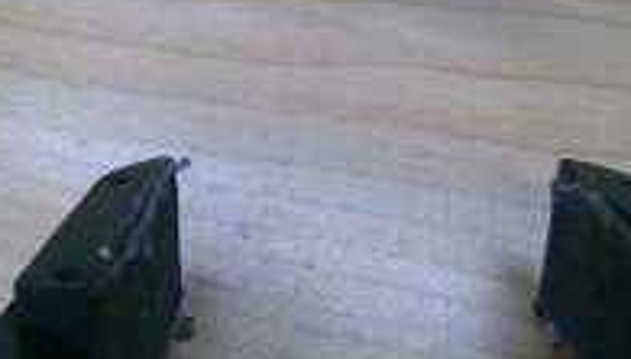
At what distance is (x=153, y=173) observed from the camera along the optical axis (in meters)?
0.088

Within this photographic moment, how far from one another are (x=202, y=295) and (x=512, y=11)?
8.3cm

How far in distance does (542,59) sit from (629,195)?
0.059 meters

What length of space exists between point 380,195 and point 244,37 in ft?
0.139

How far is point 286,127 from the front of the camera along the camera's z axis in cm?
12.6

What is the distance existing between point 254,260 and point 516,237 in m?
0.043

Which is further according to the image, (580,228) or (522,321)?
(522,321)

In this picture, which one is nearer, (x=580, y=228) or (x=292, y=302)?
(x=580, y=228)

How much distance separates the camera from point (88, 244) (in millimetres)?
71

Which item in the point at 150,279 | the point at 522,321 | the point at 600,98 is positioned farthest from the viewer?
the point at 600,98

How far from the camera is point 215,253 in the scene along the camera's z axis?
0.373ft

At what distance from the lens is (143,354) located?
7.8cm

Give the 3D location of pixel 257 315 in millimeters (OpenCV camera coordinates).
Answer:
(-9, 21, 109)

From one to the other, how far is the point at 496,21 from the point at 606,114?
0.028 m

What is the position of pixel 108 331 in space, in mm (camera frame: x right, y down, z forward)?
(-20, 14, 66)

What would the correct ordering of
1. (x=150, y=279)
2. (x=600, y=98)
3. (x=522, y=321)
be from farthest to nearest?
(x=600, y=98), (x=522, y=321), (x=150, y=279)

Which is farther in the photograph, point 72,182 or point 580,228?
point 72,182

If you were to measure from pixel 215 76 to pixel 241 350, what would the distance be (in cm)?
5.2

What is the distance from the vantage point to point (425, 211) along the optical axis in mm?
118

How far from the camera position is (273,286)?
11.1 cm

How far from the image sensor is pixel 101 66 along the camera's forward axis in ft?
0.434

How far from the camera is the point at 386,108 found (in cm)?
12.9

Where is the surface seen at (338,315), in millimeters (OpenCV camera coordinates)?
(3, 21, 109)
